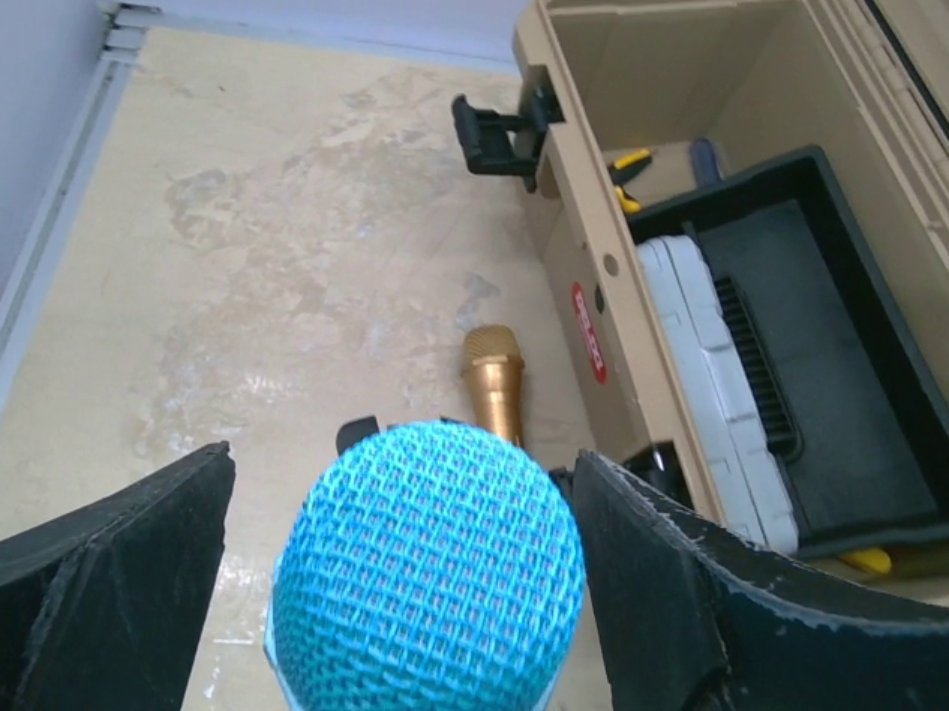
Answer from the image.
(1) Would tapping the black tray at pixel (880, 471) from the right move it closer to the middle of the image?
Solution: yes
(2) After rotating the image 180 degrees, would the gold microphone at pixel (492, 357) be shown lower than the blue microphone at pixel (426, 597)?
Solution: yes
